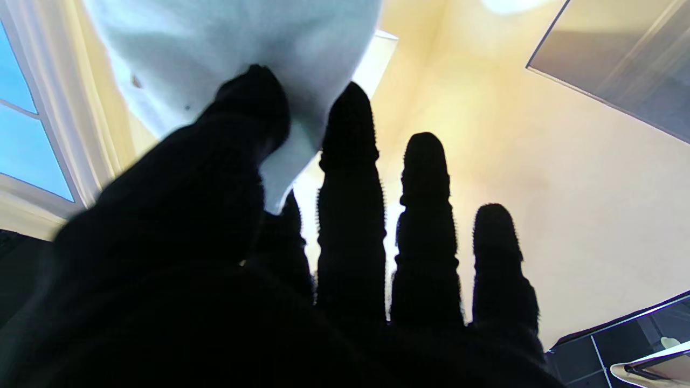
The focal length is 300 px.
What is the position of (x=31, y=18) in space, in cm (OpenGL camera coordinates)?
(-43.4, 23.4, -39.1)

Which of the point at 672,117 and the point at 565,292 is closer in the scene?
the point at 672,117

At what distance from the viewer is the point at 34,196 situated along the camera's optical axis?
2.221 feet

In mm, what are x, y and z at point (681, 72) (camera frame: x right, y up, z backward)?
(467, 163, -398)

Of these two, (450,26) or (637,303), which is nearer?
(450,26)

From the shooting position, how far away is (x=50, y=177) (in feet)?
2.06

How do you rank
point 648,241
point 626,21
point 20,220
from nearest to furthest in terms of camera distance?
point 626,21 < point 648,241 < point 20,220

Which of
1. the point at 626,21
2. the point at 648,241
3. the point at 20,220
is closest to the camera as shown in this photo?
the point at 626,21

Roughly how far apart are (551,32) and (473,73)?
11.1cm

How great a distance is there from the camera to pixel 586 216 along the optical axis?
0.54m

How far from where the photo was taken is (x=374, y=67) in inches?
17.51

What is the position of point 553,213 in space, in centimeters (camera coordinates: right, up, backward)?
(38.4, -4.5, -54.6)

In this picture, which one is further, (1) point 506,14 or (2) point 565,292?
(2) point 565,292

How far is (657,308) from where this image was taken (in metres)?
0.63

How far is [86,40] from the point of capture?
0.45 meters

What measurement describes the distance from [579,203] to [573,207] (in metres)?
0.01

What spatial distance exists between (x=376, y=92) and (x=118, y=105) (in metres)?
0.47

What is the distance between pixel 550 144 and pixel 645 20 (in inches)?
7.65

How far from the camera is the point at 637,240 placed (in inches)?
21.17

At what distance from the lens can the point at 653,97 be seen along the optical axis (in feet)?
1.40

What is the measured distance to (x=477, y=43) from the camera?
0.42 m

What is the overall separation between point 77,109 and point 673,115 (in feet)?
3.17

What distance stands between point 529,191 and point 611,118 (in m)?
0.16
